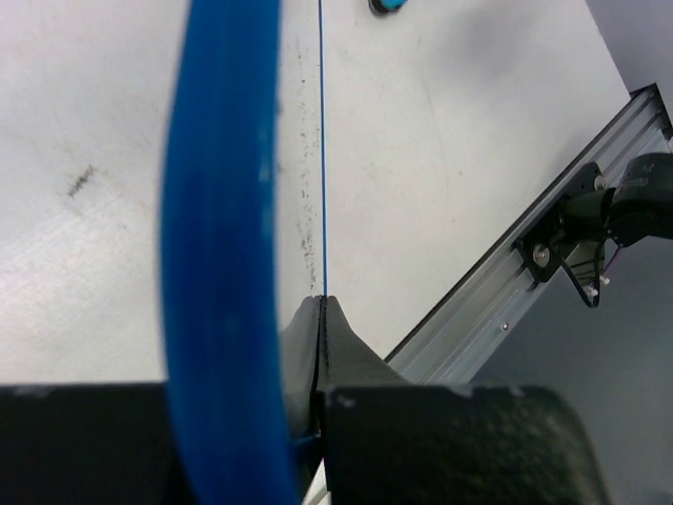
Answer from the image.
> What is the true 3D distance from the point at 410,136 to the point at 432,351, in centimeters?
~23.4 cm
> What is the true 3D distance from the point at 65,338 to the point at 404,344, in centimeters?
~30.1 cm
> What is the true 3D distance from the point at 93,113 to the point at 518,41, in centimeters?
~50.9 cm
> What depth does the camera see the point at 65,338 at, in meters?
~0.300 m
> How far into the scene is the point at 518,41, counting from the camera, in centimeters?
~53.4 cm
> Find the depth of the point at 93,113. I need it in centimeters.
~31.7 cm
